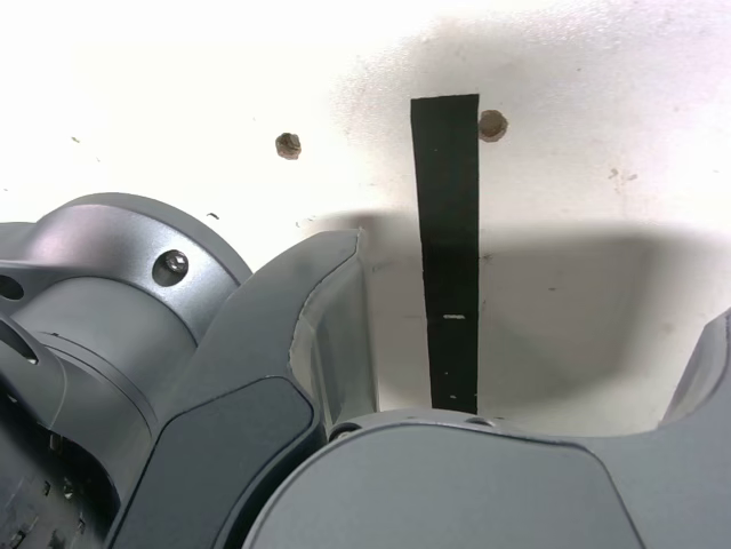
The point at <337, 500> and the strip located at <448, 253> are 12 centimeters apart.
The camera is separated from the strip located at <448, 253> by 16 centimeters.
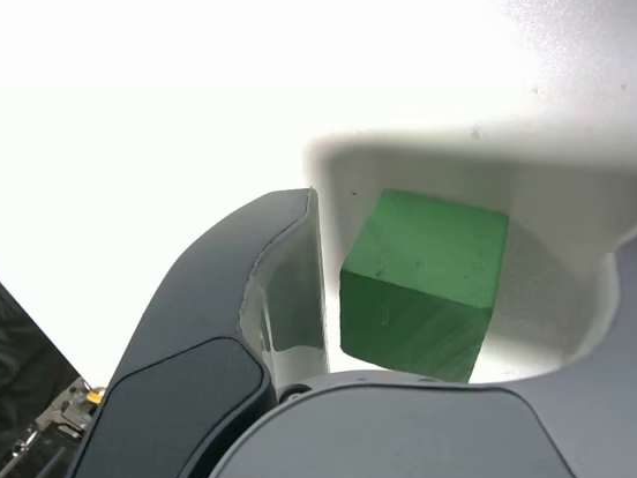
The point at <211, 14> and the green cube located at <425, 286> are 10 centimeters apart.
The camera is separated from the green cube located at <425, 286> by 12 centimeters.
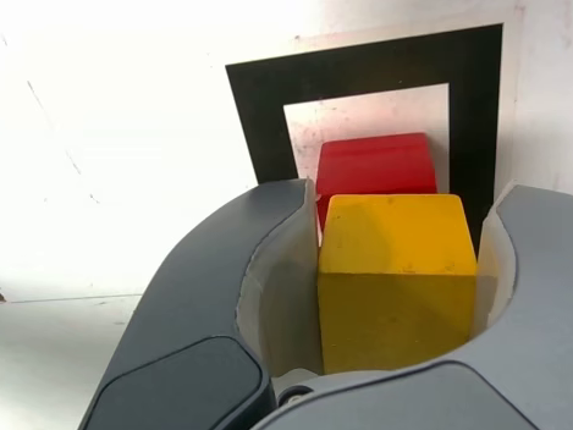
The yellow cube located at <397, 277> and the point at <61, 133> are 16 centimeters apart.
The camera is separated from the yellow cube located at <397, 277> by 11 centimeters.
